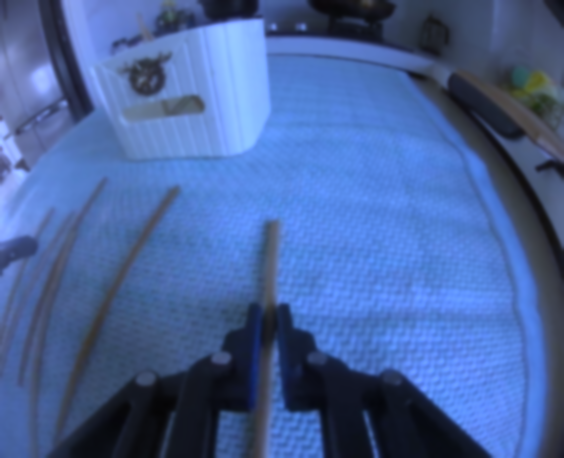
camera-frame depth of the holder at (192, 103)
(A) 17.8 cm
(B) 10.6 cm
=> (A) 17.8 cm
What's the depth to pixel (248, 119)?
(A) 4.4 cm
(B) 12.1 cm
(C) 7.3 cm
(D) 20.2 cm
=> (D) 20.2 cm
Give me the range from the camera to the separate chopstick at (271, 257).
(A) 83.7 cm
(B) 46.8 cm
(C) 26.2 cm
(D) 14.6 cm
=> (D) 14.6 cm
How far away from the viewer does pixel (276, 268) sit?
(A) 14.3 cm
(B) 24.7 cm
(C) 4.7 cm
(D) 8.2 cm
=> (A) 14.3 cm
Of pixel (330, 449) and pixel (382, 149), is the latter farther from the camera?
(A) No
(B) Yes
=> (B) Yes
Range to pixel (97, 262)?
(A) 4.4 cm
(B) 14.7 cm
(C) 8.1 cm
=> (B) 14.7 cm
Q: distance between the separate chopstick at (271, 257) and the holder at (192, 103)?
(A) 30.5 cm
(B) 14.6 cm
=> (B) 14.6 cm
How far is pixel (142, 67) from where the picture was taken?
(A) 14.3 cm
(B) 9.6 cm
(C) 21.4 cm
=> (A) 14.3 cm
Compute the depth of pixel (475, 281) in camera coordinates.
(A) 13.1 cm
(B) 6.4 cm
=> (A) 13.1 cm
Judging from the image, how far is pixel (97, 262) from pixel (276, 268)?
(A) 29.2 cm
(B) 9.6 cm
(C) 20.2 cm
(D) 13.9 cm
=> (D) 13.9 cm
